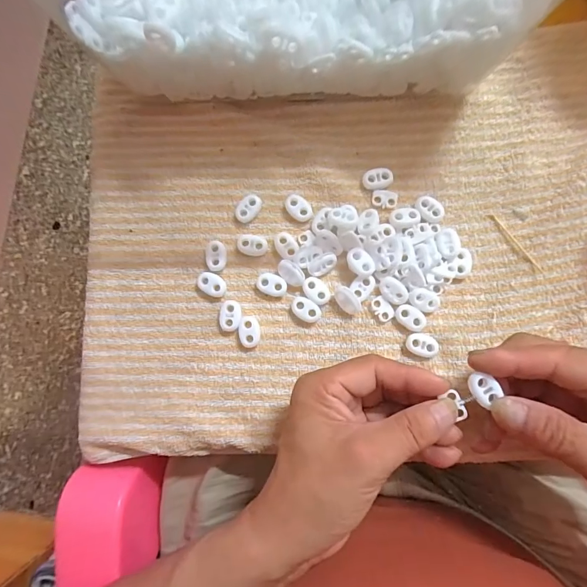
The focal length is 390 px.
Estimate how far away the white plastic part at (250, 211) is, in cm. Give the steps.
Endpoints: (257, 195), (238, 222)
True size ≈ 2.4 cm
Size in pixels = √((257 - 238)² + (222 - 195)²) = 33 px
Distance from the camera = focal length · true size / size in pixels = 390 · 2.4 / 33 = 28.4 cm
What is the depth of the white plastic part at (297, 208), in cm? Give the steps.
Endpoints: (287, 197), (310, 219)
True size ≈ 2.4 cm
Size in pixels = √((310 - 287)² + (219 - 197)²) = 32 px
Distance from the camera = focal length · true size / size in pixels = 390 · 2.4 / 32 = 29.2 cm
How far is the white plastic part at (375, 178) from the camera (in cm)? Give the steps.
Endpoints: (362, 179), (393, 179)
True size ≈ 2.3 cm
Size in pixels = 393 - 362 = 31 px
Distance from the camera = focal length · true size / size in pixels = 390 · 2.3 / 31 = 28.9 cm
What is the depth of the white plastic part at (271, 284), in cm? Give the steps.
Endpoints: (255, 285), (287, 285)
True size ≈ 2.3 cm
Size in pixels = 287 - 255 = 32 px
Distance from the camera = focal length · true size / size in pixels = 390 · 2.3 / 32 = 28.0 cm
